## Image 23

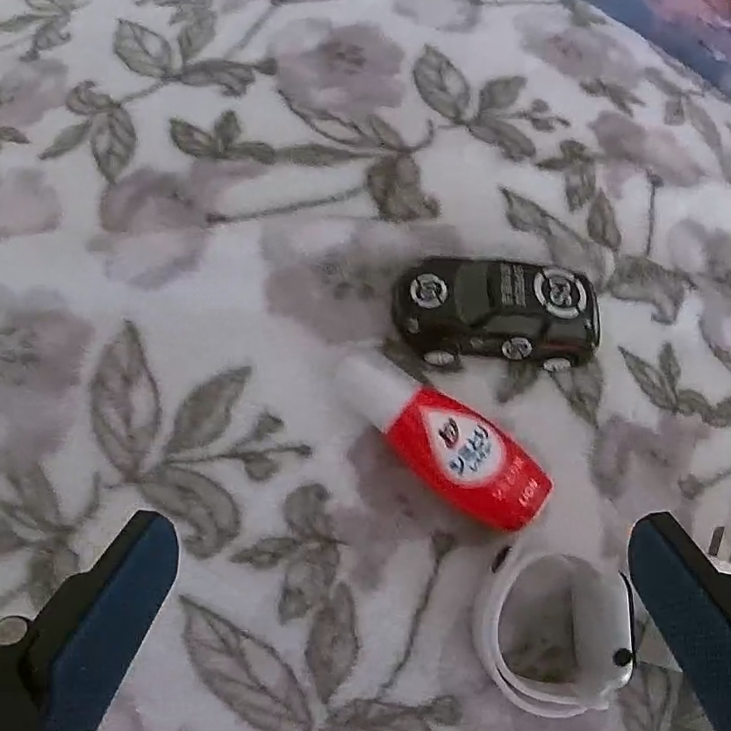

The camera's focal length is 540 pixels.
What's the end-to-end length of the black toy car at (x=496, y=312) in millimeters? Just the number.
70
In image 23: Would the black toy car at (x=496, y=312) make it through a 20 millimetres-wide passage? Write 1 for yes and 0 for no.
0
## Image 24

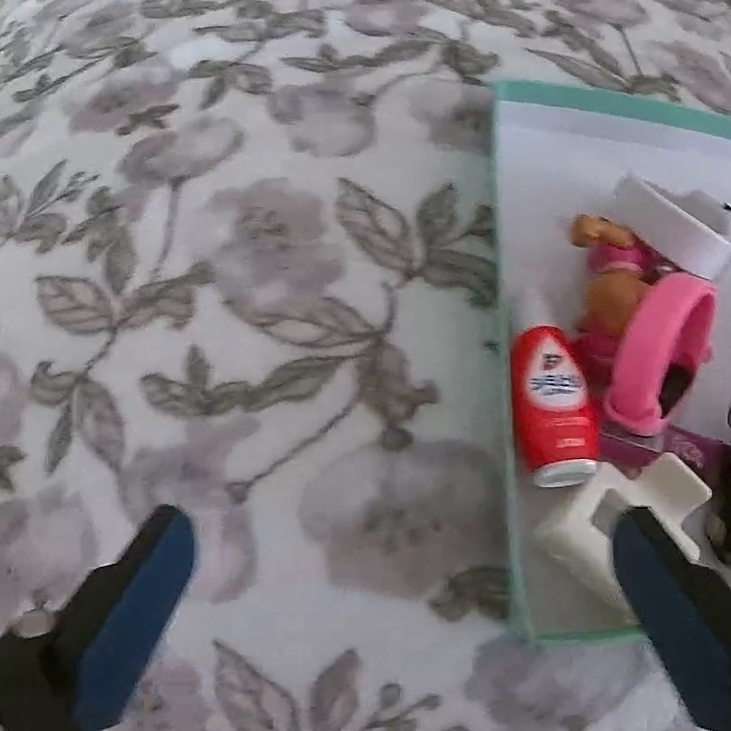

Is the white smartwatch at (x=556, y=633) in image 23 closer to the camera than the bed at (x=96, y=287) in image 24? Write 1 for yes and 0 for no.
1
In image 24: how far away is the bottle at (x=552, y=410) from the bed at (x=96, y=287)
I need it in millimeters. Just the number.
199
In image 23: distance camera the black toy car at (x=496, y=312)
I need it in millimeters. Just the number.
168
